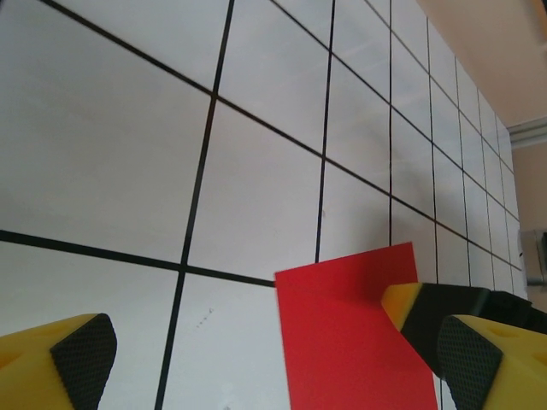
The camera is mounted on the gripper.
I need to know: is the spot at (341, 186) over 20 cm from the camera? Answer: yes
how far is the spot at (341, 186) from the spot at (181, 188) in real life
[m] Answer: Just about 0.14 m.
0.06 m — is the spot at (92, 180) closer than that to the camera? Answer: no
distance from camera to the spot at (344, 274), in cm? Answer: Around 25 cm.
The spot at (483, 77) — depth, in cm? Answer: Maybe 60 cm.
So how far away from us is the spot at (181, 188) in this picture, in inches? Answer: Around 7 in.
